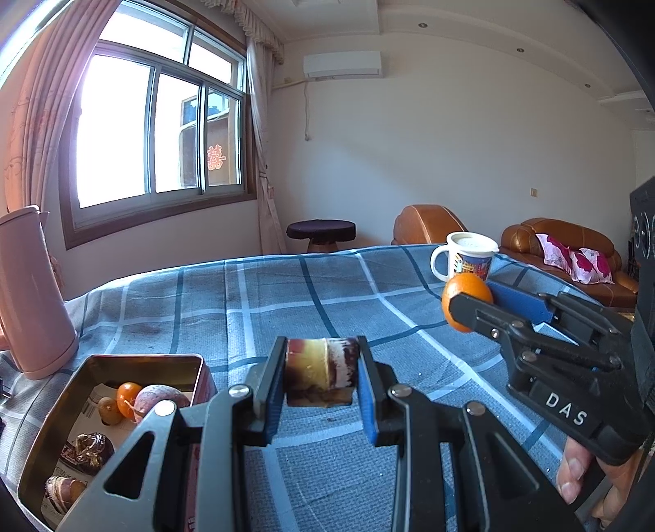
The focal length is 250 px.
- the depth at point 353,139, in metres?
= 2.175
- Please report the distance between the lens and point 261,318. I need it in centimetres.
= 33.0
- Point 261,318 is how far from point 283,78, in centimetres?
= 279.8
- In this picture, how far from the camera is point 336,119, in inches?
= 83.8
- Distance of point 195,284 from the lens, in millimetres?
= 361
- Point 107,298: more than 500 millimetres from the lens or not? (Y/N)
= N
